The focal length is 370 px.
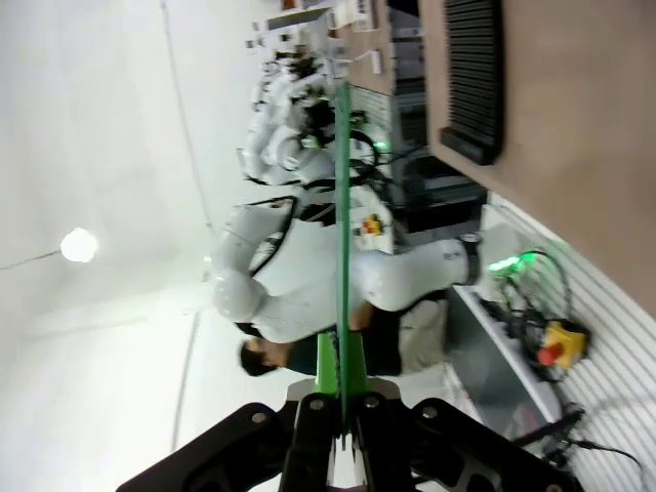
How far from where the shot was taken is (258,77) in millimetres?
4112

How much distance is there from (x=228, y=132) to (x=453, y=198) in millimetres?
3373

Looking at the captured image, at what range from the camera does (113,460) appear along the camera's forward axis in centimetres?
235.1

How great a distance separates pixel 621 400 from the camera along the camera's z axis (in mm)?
490

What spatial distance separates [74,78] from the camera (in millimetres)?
3472

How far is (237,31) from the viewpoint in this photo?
3.734m

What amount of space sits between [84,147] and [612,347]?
537.0 centimetres

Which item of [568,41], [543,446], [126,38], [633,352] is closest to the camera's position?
[568,41]

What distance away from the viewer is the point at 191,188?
15.465ft

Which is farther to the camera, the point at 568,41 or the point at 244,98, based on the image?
the point at 244,98

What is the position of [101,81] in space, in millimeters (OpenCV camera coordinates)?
(-2847, -2171, 3621)

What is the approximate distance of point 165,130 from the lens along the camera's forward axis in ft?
13.786

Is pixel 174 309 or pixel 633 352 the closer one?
pixel 633 352

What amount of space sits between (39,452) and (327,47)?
4.471m

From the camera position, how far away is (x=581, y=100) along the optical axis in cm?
36.1

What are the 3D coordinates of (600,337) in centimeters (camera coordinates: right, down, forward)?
(52.0, 15.9, 56.1)

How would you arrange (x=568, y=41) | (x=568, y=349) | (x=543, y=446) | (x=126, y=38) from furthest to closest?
1. (x=126, y=38)
2. (x=543, y=446)
3. (x=568, y=349)
4. (x=568, y=41)

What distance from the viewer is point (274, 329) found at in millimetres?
805

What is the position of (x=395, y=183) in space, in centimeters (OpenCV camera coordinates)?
(33.9, -36.7, 186.1)

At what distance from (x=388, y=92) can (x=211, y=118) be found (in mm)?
3333

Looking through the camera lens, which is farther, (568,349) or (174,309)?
(174,309)

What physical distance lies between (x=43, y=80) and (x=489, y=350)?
5418 mm

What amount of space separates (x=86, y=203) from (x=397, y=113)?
463.5cm
